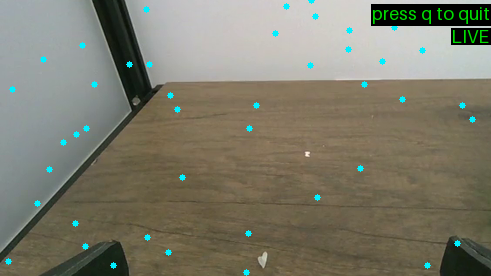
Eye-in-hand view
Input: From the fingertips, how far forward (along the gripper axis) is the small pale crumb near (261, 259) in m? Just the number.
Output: 0.105
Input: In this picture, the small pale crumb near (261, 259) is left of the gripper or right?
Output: left
